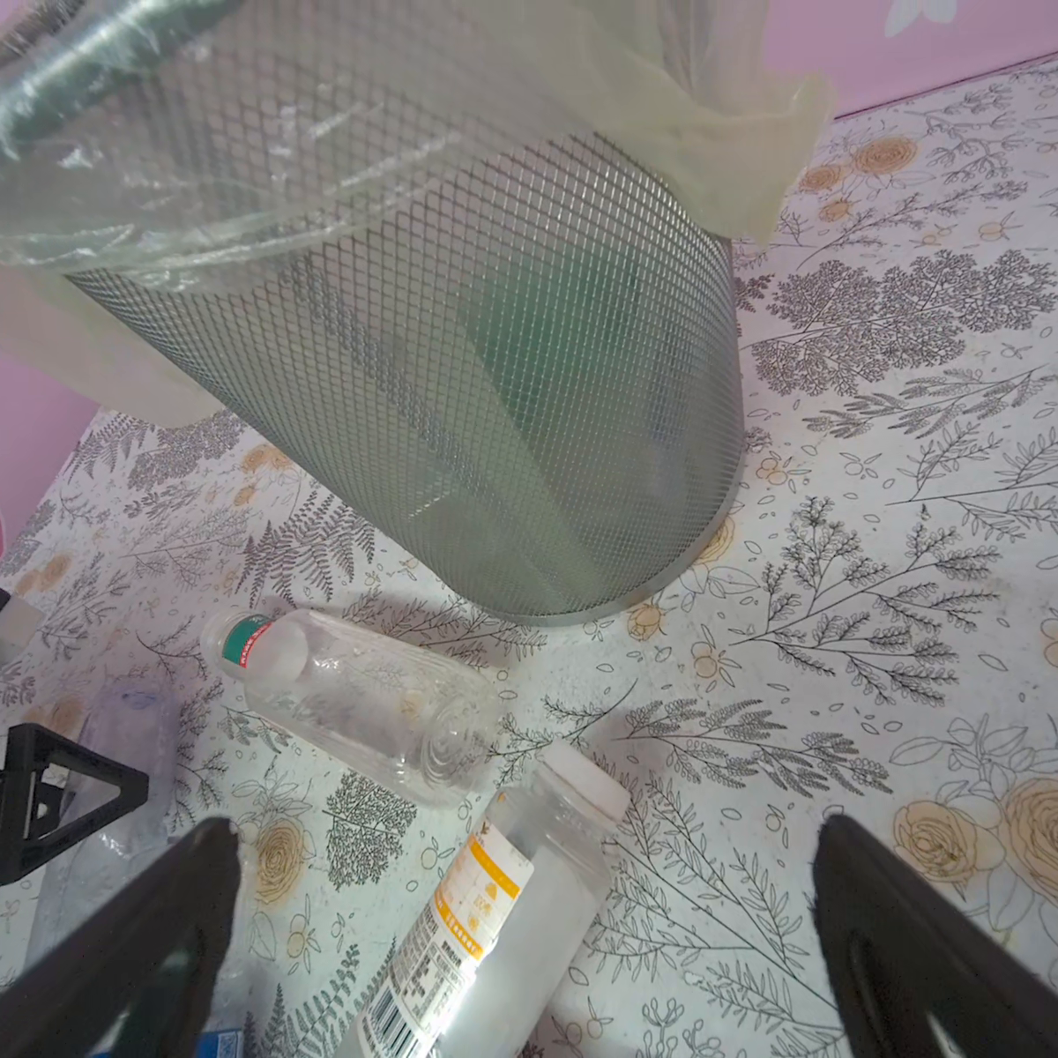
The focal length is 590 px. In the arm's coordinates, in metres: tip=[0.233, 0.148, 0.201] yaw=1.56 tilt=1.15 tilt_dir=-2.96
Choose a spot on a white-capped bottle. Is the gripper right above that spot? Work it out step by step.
White-capped bottle: at (486, 953)
Spot straight below the gripper: (714, 945)
Error right in the picture ≈ -0.075 m
Error up in the picture ≈ -0.004 m
Picture right, in the arm's axes = (cos(yaw), sin(yaw)) = (cos(1.56), sin(1.56)) = (0.011, 1.000)
Picture up, in the arm's axes = (-sin(yaw), cos(yaw)) = (-1.000, 0.011)
Move = error right × picture right + error up × picture up = -0.075 × (0.011, 1.000) + (-0.004) × (-1.000, 0.011) = (0.003, -0.075) m
Goal = tip + move = (0.233, 0.148) + (0.003, -0.075) = (0.236, 0.073) m
Distance to move = √(0.003² + (-0.075)²) = 0.075 m
Lined up (within 0.02 m)? 0.075 ≥ 0.02, so no
